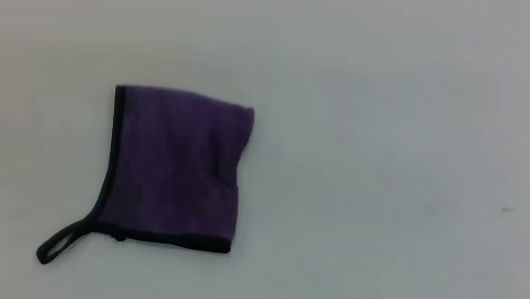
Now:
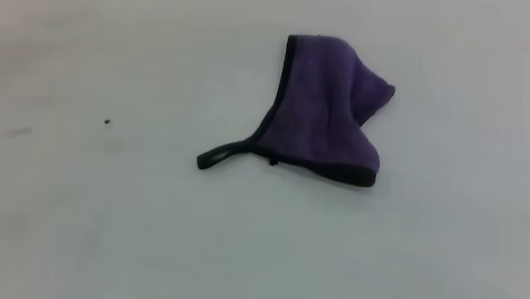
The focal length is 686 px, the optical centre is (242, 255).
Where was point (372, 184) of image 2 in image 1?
[229, 249]
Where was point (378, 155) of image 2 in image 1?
[229, 211]
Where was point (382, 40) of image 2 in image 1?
[217, 78]
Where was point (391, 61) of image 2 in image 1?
[230, 101]
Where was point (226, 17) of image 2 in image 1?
[45, 74]
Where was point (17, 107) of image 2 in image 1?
out of view
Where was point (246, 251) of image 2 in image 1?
out of view
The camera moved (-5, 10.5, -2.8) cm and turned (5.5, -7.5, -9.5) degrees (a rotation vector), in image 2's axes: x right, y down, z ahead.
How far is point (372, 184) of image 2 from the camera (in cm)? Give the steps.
Match in image 1: (229, 249)
Lens distortion: small
With the camera's turn undone = (229, 249) rotated by (-5.5, 7.5, 9.5) degrees = (315, 320)
Shift in y = 320 - 184 = 136 px
Pixels from centre = 320 - 255 = 65 px
Depth = (focal length * move down - pixels from centre * move ahead) / shift = (686 * 10.5 - 65 * (-2.8)) / 136 = (7203 - (-182)) / 136 = 7385 / 136 = 54.3 cm
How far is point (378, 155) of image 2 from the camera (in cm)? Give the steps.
Match in image 1: (229, 211)
Lens distortion: small
With the camera's turn undone = (229, 211) rotated by (-5.5, 7.5, 9.5) degrees = (321, 283)
Shift in y = 283 - 155 = 128 px
Pixels from centre = 283 - 255 = 28 px
Depth = (focal length * move down - pixels from centre * move ahead) / shift = (686 * 10.5 - 28 * (-2.8)) / 128 = (7203 - (-78.4)) / 128 = 7281.4 / 128 = 56.9 cm
